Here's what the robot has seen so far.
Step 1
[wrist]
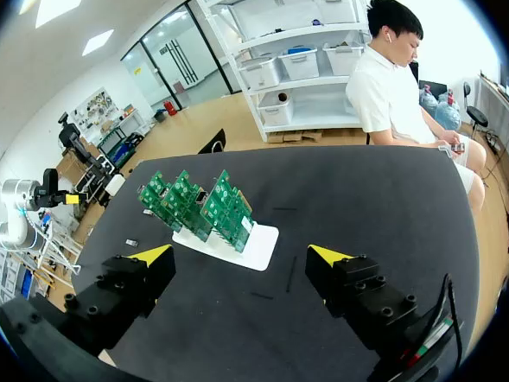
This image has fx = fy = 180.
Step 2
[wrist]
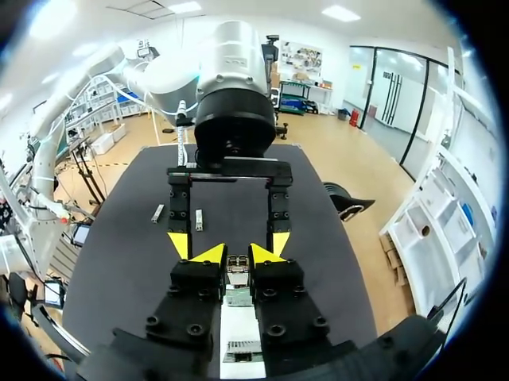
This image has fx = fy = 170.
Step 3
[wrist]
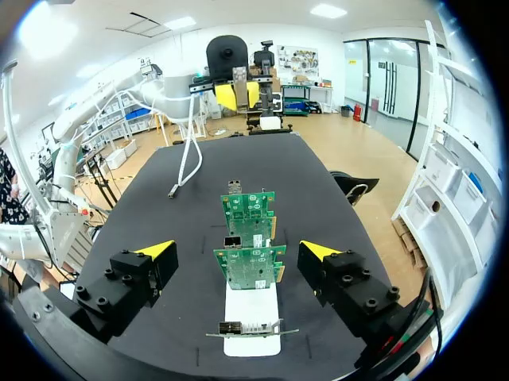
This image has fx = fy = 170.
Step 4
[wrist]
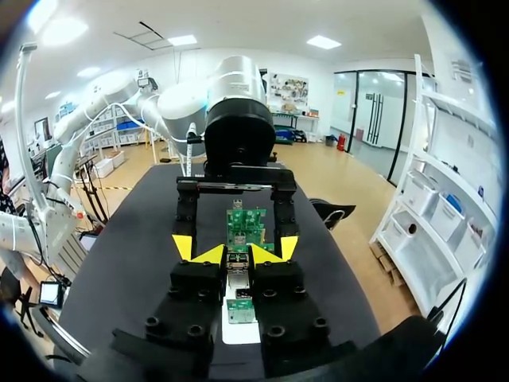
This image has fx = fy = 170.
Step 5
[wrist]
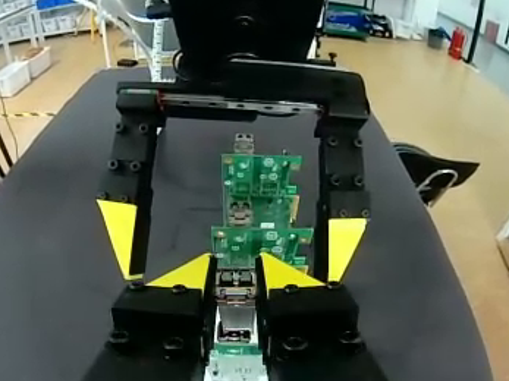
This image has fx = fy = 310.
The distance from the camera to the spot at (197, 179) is 44 cm.
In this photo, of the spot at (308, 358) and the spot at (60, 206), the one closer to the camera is the spot at (308, 358).
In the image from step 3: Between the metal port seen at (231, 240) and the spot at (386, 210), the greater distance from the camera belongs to the spot at (386, 210).
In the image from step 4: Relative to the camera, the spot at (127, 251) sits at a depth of 33 cm.
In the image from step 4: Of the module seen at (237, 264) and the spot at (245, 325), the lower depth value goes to the module seen at (237, 264).
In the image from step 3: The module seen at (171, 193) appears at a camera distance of 44 cm.
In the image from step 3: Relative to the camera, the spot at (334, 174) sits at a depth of 105 cm.
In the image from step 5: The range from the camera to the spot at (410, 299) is 30 cm.
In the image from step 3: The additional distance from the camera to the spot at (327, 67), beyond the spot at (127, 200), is 274 cm.
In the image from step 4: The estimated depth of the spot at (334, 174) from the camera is 260 cm.
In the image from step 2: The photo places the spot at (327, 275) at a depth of 27 cm.
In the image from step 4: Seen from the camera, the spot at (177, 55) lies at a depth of 306 cm.
